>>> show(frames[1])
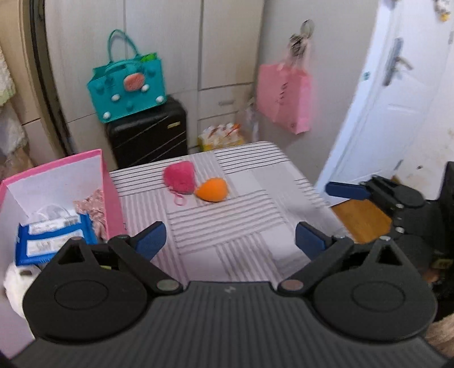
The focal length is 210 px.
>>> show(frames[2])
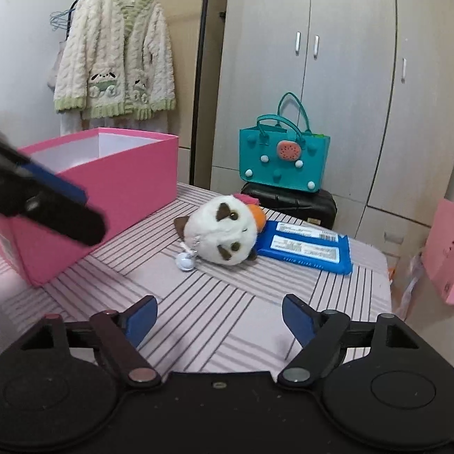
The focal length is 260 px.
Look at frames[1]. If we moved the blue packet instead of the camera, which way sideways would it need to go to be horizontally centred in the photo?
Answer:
right
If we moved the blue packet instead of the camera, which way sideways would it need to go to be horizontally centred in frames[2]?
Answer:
left
